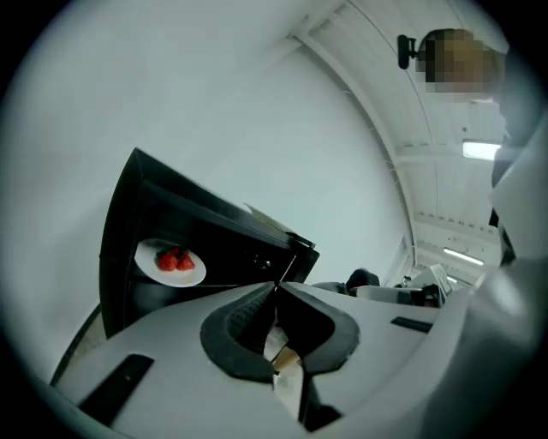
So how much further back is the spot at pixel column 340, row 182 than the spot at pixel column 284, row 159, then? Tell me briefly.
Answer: Depth difference is 24.2 cm.
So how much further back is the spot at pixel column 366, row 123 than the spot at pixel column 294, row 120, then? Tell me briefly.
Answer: Depth difference is 31.8 cm.
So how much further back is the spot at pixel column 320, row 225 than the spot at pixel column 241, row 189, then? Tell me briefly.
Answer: Depth difference is 30.8 cm.
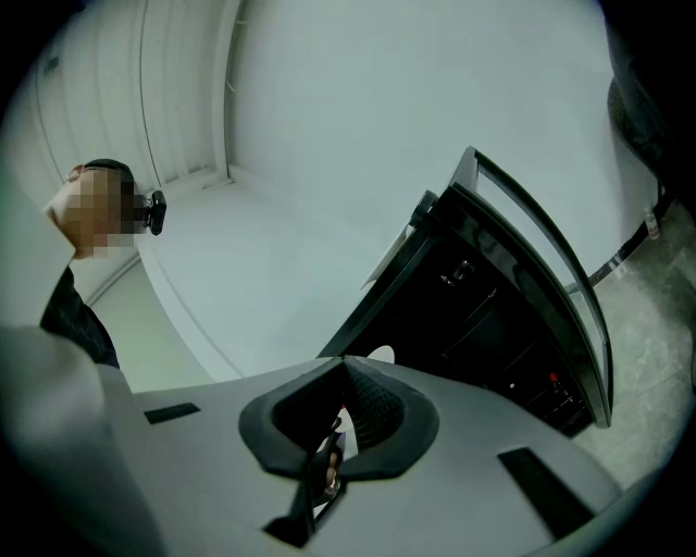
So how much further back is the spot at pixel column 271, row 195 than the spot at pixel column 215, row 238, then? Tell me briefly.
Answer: Depth difference is 25.3 cm.
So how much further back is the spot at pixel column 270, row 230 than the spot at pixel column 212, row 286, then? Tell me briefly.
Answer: Depth difference is 32.3 cm.
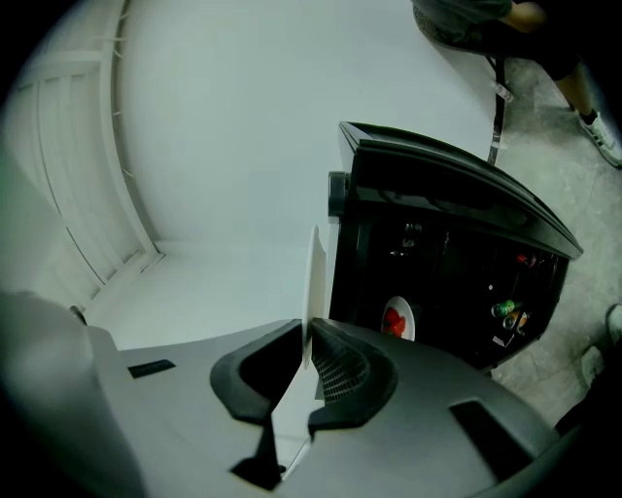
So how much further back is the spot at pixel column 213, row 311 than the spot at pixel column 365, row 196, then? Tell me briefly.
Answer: Depth difference is 63.2 cm.
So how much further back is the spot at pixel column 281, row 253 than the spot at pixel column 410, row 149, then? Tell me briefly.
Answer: Depth difference is 86.9 cm.
